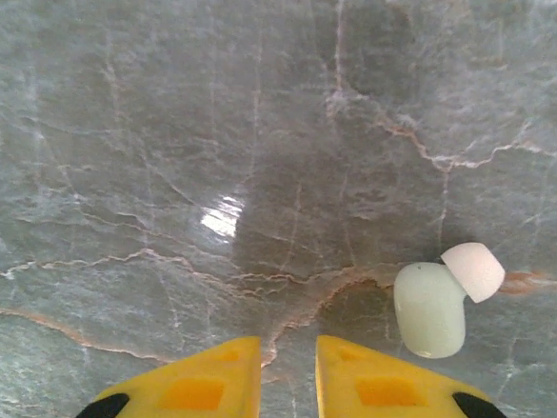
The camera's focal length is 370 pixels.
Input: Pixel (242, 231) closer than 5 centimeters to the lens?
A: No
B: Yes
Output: A
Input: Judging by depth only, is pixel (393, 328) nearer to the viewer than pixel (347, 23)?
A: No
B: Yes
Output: A
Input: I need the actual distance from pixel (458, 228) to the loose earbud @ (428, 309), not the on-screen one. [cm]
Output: 1.9 centimeters.
